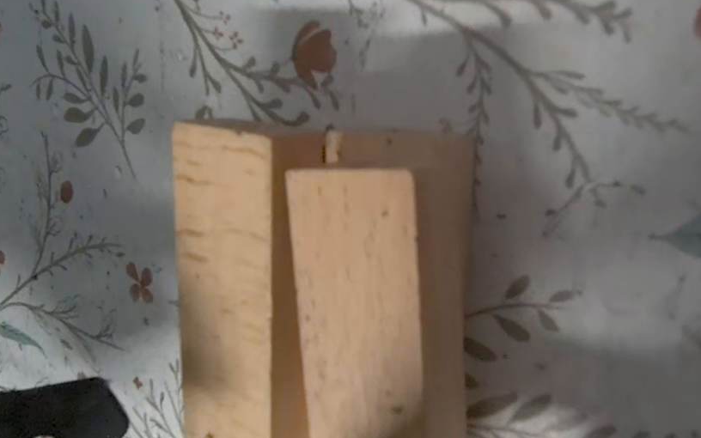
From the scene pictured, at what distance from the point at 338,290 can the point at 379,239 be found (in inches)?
0.46

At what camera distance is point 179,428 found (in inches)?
6.92

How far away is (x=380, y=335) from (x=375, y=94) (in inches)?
1.92

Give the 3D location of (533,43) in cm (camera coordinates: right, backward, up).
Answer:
(3.2, -9.7, 2.8)

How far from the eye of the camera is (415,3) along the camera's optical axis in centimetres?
10.9

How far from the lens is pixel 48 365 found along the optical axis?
21.4 centimetres

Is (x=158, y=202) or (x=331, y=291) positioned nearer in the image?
(x=331, y=291)

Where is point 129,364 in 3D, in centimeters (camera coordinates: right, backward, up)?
(-6.7, -18.5, -4.3)

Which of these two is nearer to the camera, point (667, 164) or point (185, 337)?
point (667, 164)

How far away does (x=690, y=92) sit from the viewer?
0.275 ft

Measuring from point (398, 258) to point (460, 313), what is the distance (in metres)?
0.019

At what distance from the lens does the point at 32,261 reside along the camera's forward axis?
0.208 meters

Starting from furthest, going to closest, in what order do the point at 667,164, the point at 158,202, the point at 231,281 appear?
the point at 158,202
the point at 231,281
the point at 667,164

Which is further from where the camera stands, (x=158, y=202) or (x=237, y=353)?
(x=158, y=202)

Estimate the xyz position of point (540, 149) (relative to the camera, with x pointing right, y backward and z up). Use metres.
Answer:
(0.034, -0.099, 0.011)

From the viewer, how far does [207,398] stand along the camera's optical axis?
0.387ft

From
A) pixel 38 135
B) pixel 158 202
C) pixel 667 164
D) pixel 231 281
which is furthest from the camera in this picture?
pixel 38 135

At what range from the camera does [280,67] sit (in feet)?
0.427

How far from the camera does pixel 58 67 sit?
0.179 metres

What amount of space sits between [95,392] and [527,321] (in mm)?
102

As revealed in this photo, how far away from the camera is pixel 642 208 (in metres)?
0.090

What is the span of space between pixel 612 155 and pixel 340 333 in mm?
53

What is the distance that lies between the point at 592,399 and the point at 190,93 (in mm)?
113
